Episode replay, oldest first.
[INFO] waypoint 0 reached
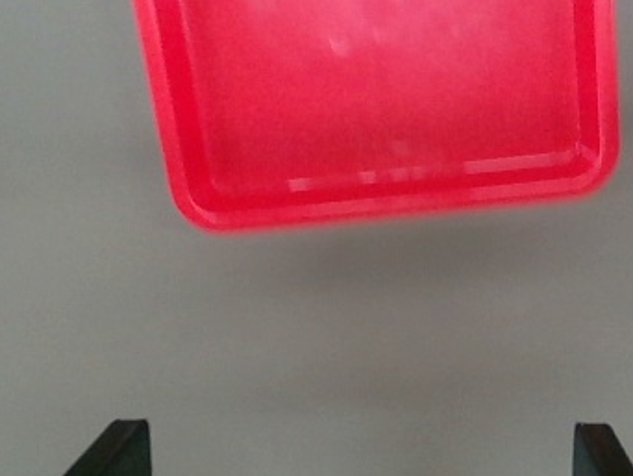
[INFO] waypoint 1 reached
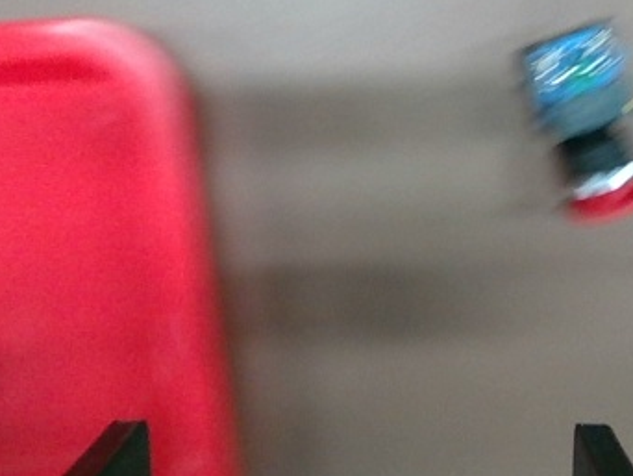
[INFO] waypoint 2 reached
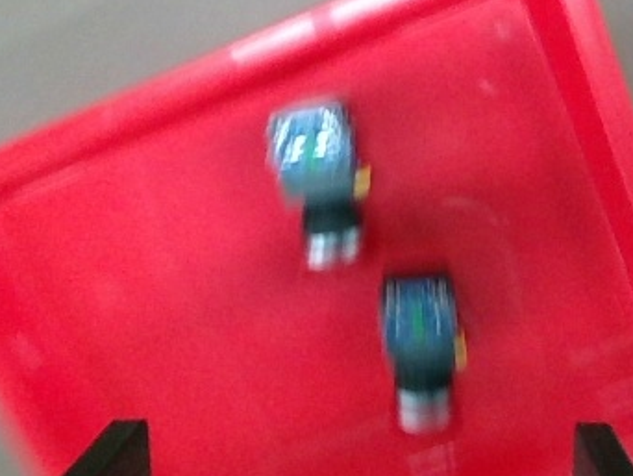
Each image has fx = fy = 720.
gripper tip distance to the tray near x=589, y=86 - 0.20 m.
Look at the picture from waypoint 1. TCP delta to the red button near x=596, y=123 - Right 0.09 m, up 0.07 m, forward 0.13 m.
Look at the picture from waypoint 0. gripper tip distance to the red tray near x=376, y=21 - 0.40 m.
